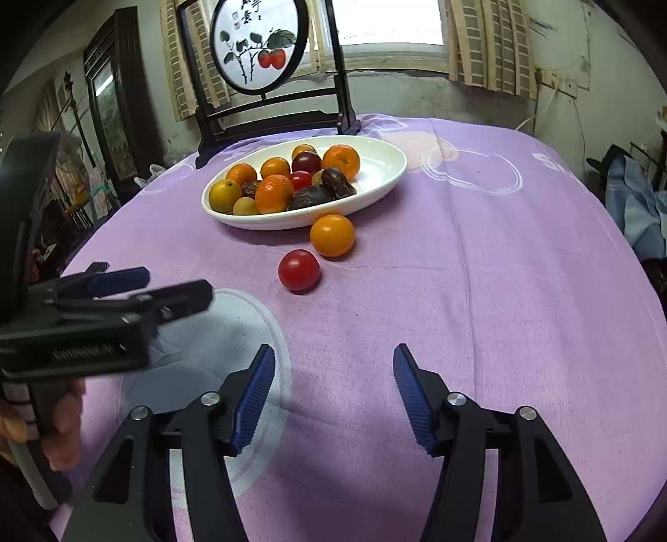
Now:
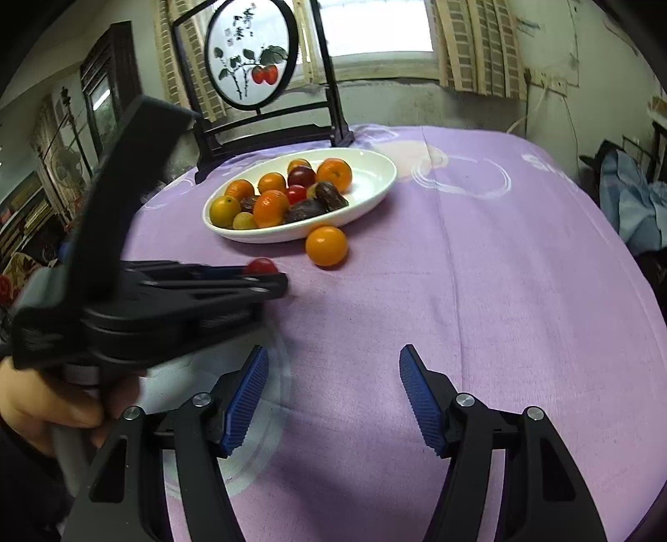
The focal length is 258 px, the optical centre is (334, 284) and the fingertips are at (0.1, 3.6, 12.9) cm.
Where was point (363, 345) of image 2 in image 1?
[370, 344]
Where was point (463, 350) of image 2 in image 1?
[476, 352]
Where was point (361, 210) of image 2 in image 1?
[369, 199]
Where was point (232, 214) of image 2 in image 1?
[232, 199]
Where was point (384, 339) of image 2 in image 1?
[393, 337]
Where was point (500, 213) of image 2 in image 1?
[512, 211]
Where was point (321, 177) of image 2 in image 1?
[328, 163]
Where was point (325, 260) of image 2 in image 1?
[330, 250]
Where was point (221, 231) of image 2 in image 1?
[220, 216]
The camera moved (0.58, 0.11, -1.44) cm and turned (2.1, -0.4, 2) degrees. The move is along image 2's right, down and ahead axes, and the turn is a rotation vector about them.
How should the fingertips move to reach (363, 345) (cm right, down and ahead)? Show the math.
In image 1: (370, 344)
Lens distortion: too large to triangulate
Estimated depth: about 17.1 cm
Right of the camera: about 1.9 cm
Down from the camera: about 4.2 cm
From the fingertips = (right, down, depth) - fingertips = (1.9, 4.2, 17.1) - (0.1, 3.6, 12.9) = (1.8, 0.6, 4.2) cm
Would the fingertips close on that exact spot? no
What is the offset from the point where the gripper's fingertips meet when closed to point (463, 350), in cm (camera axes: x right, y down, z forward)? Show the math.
In image 1: (476, 352)
Lens distortion: too large to triangulate
Estimated depth: about 15.2 cm
Right of the camera: about 8.5 cm
Down from the camera: about 4.4 cm
From the fingertips = (right, down, depth) - fingertips = (8.5, 4.4, 15.2) - (0.1, 3.6, 12.9) = (8.4, 0.8, 2.3) cm
Would the fingertips close on that exact spot? no
